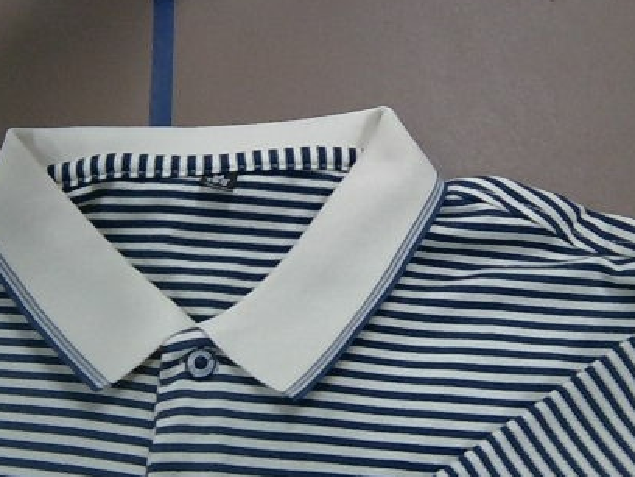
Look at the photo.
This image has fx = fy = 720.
Calculate the distance from pixel (455, 72) to pixel (123, 329). Give it in centimetres. -> 18.5 cm
Calculate the distance from pixel (366, 92) to pixel (61, 242). Give it in centimetres. -> 14.7 cm
Calculate the distance from pixel (245, 393) to pixel (304, 273). Give it in centimetres. -> 5.1 cm
How far does the camera sit from pixel (464, 42)? Give it in centimetres. -> 33.6 cm
If I'm looking through this camera, how far away is pixel (123, 329)? Give it in centimetres. -> 27.2 cm
is pixel (245, 393) behind pixel (455, 72) depth-wise
Answer yes or no. -> no
the camera and pixel (61, 242) less than 20 cm apart? Answer yes or no. -> no
Estimate how far from the lens pixel (304, 273) is. Give it in centimetres. -> 28.0 cm
